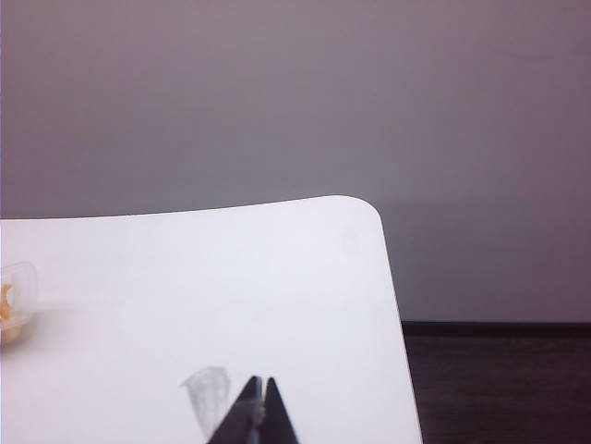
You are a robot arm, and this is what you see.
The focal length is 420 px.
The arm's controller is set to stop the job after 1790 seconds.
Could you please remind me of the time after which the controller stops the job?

1790 seconds

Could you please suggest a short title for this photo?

Corner of a white table

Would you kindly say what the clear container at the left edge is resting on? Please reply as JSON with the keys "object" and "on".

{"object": "clear container", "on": "white table"}

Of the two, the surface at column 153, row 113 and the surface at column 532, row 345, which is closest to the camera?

the surface at column 153, row 113

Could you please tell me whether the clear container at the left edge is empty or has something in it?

It has something in it

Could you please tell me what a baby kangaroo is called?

A joey

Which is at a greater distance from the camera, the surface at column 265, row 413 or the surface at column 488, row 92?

the surface at column 488, row 92

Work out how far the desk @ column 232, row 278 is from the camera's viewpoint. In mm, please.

around 401 millimetres

